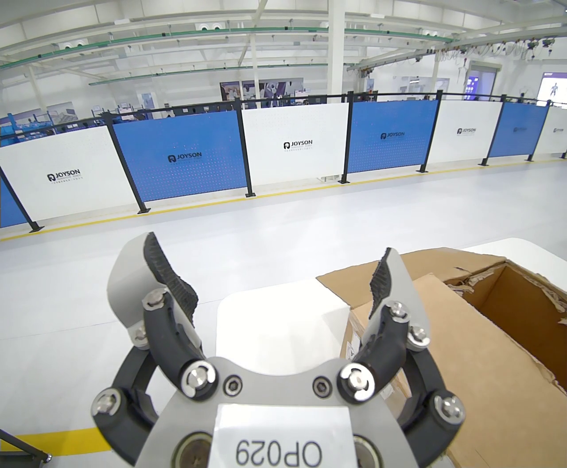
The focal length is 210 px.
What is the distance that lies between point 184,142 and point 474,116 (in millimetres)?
4304

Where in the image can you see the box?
[465, 337]

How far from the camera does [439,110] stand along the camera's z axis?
292.1 cm

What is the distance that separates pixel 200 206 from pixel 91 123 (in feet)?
5.001

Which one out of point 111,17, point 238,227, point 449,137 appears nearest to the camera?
point 238,227

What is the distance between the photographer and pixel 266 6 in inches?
232.00

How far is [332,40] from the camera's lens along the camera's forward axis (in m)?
2.502

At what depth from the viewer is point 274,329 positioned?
0.454 meters

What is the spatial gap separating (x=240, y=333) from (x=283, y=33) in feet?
30.450

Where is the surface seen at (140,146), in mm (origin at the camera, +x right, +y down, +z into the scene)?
(-1575, -1084, 2414)

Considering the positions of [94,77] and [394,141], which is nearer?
[394,141]

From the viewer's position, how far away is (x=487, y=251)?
617mm

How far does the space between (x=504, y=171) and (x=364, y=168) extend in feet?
8.546

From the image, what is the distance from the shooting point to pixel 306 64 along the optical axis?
25.411 feet

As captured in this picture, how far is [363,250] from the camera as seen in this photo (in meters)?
1.779

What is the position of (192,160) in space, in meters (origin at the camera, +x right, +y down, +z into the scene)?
(-1.032, -0.977, 2.600)

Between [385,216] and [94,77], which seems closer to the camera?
[385,216]

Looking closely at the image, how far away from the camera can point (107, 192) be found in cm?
256.5
